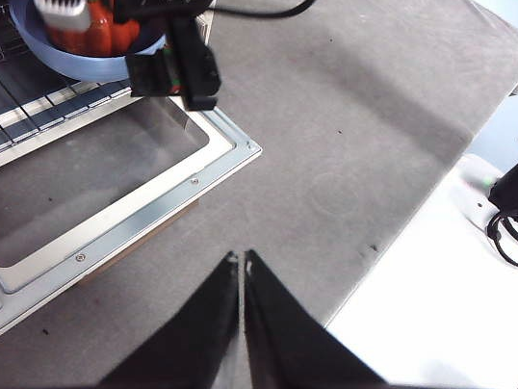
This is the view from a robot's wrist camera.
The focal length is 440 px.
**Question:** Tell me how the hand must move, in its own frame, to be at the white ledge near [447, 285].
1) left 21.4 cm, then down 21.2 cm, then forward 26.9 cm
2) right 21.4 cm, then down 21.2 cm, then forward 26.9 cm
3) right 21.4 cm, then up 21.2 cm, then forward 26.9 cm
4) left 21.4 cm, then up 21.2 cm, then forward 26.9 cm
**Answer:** 2) right 21.4 cm, then down 21.2 cm, then forward 26.9 cm

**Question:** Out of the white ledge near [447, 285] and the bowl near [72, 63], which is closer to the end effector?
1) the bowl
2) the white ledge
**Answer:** 1) the bowl

